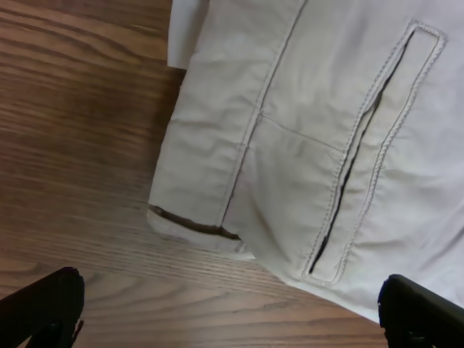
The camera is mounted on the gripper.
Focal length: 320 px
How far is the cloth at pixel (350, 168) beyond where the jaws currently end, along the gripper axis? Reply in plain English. 77 mm in the pointing direction.
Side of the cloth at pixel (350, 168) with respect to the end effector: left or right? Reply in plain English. I'm going with right.
